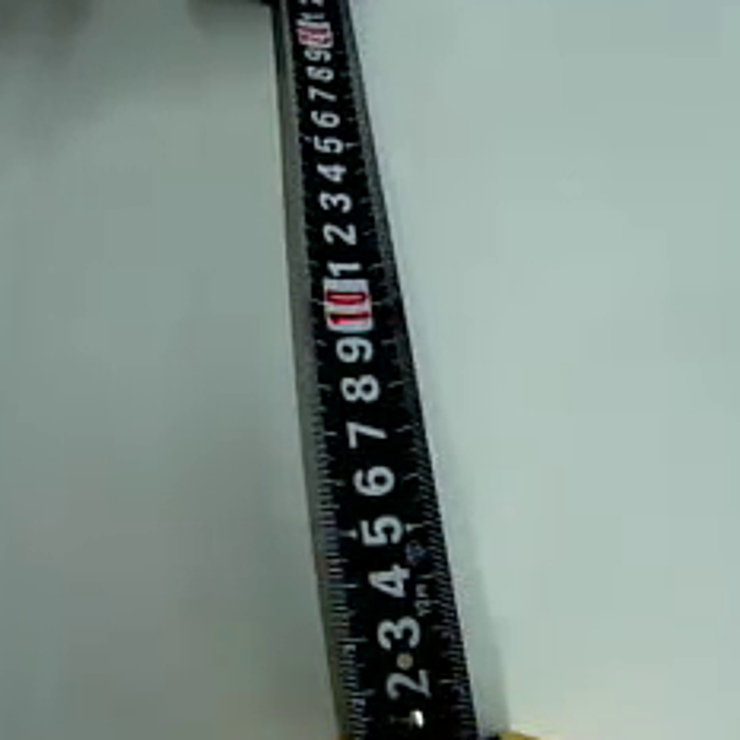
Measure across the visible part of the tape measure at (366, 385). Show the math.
Physical size ≈ 2.2 cm
Opposite edges: (303, 396), (415, 377)
Apparent size = √((415 - 303)² + (396 - 377)²) = 114 px
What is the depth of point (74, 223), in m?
0.165
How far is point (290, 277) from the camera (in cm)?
15.4
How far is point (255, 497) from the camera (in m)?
0.140
